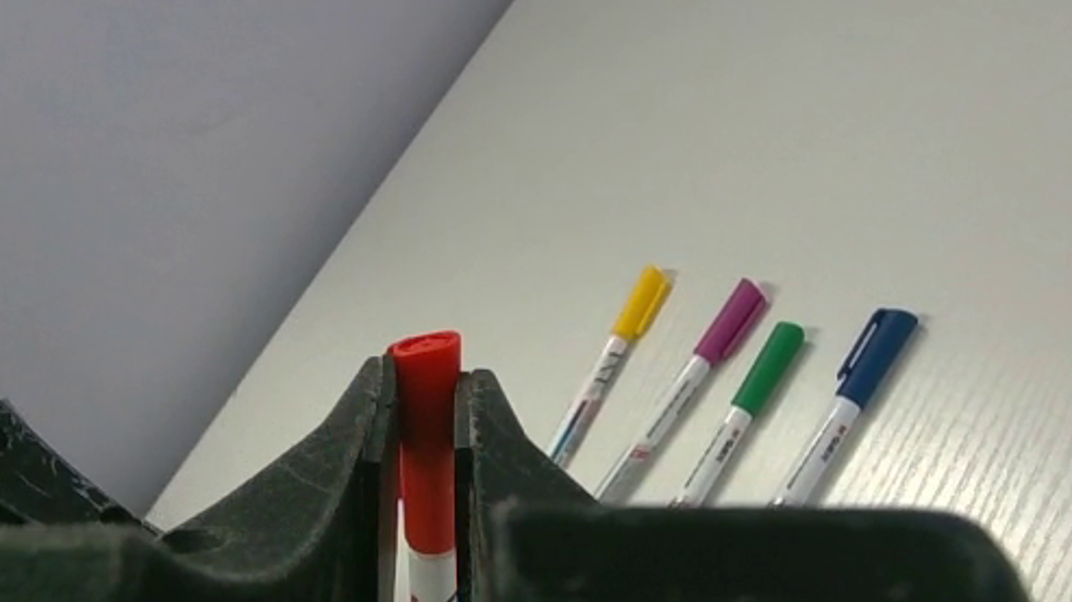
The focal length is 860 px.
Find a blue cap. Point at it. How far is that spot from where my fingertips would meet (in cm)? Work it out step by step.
Where the fingertips would meet: at (453, 377), depth ≈ 14.9 cm
Blue cap: at (892, 329), depth ≈ 31.5 cm
Forward = object depth - fingertip depth = 31.5 - 14.9 = 16.6 cm
Right of the fingertips ≈ 15.9 cm
Down from the fingertips ≈ 0.1 cm
Total distance = √(forward² + right² + down²) = √(16.6² + 15.9² + 0.1²) = 23.0 cm
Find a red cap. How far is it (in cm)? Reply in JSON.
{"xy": [427, 361], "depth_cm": 14.3}
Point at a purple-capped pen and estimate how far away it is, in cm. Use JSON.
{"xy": [746, 303], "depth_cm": 37.4}
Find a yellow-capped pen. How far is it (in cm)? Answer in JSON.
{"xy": [655, 285], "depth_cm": 42.4}
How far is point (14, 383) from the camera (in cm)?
67.7
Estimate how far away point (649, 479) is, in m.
0.362
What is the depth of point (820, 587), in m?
0.032
